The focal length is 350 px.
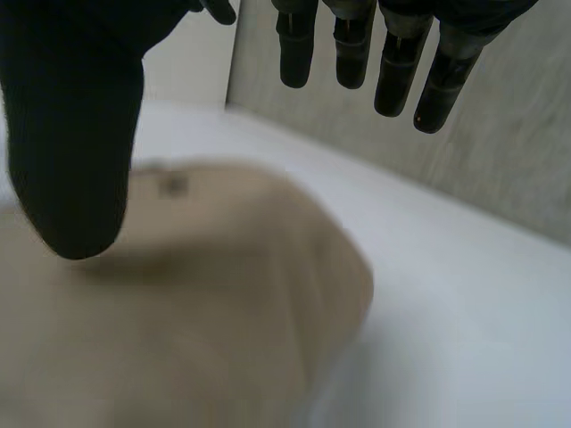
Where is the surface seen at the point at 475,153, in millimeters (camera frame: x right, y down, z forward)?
(326, -97, 589)

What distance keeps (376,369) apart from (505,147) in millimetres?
487

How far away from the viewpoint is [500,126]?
0.557 meters

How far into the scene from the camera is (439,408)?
0.695 ft

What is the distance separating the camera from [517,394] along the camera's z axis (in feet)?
0.768

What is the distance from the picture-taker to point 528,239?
0.533 metres

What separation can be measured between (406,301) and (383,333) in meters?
0.057

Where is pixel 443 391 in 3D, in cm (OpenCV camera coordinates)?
(10.4, 11.7, 22.5)

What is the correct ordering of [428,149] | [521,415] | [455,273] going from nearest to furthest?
[521,415] < [455,273] < [428,149]

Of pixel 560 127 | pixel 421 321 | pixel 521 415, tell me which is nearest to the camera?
pixel 521 415

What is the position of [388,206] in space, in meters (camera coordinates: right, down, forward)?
(0.161, -0.007, 0.534)

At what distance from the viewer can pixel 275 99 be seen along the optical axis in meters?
0.851

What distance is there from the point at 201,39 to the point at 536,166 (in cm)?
73.1

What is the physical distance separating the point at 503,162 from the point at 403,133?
176mm

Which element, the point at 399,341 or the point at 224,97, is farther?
the point at 224,97

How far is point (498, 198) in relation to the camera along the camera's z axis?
0.579 metres

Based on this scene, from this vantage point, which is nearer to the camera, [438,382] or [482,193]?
[438,382]

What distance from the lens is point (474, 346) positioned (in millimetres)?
271

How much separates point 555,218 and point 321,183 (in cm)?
36.1

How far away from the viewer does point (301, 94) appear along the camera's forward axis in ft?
2.620

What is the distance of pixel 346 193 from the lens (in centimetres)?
54.5

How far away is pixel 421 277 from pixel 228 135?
485 mm

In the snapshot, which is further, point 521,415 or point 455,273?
point 455,273
